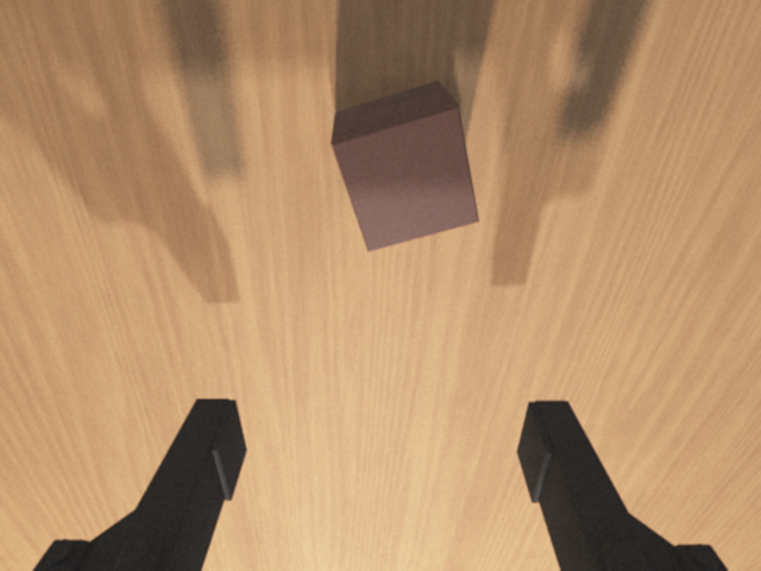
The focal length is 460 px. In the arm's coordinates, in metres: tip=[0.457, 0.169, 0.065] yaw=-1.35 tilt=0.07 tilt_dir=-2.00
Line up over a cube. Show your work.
Cube: at (406, 165)
Where the gripper would land: (376, 335)
Offset right in the picture: about 0.006 m
Offset up in the picture: about 0.073 m
Picture right, in the arm's axes = (cos(yaw), sin(yaw)) = (cos(-1.35), sin(-1.35)) = (0.219, -0.976)
Picture up, in the arm's axes = (-sin(yaw), cos(yaw)) = (0.976, 0.219)
Move = offset right * picture right + offset up * picture up = 0.006 * (0.219, -0.976) + 0.073 * (0.976, 0.219) = (0.073, 0.010) m
Goal = tip + move = (0.457, 0.169) + (0.073, 0.010) = (0.530, 0.179) m
Length of the move = sqrt(0.073^2 + 0.010^2) = 0.074 m
Lined up to begin with (within 0.02 m)? 0.074 >= 0.02, so no
